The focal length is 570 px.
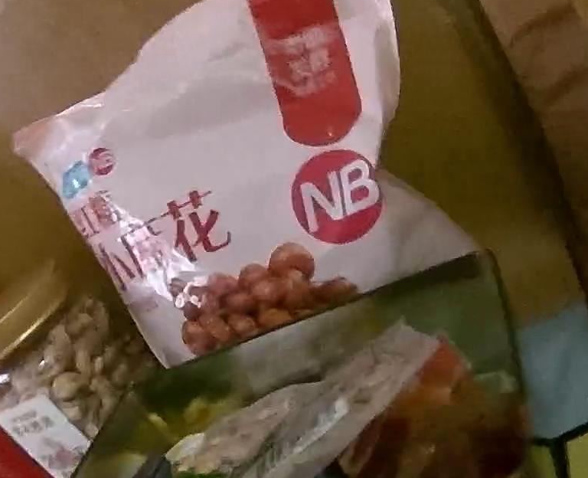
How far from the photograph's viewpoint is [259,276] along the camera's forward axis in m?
0.278

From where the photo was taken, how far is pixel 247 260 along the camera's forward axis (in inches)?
11.00

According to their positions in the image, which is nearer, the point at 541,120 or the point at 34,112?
the point at 541,120

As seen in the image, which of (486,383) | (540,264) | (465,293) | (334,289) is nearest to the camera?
(486,383)

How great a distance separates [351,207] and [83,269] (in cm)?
22.4

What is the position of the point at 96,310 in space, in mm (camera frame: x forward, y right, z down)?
(348, -126, 44)

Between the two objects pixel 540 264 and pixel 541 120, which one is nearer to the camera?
pixel 541 120

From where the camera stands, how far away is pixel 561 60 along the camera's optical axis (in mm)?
261

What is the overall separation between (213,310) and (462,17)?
20.4 cm

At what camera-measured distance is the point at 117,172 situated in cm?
29.8

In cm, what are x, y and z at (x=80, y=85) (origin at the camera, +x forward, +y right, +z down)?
(33.1, -12.9, -10.0)

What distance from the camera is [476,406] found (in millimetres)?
155

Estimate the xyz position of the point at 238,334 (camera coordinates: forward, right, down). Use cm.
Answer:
(29.3, -2.9, 4.9)

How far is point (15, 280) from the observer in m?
0.386

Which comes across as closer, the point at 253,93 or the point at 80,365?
the point at 253,93

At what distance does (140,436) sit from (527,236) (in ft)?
0.790

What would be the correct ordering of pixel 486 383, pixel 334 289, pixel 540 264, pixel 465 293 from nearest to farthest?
pixel 486 383
pixel 465 293
pixel 334 289
pixel 540 264

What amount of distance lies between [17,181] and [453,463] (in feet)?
1.156

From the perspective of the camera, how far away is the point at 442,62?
28.8cm

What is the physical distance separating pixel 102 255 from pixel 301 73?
0.508 feet

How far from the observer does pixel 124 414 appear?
0.280m

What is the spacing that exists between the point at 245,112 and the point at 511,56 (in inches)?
5.52

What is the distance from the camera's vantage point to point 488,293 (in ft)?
0.681
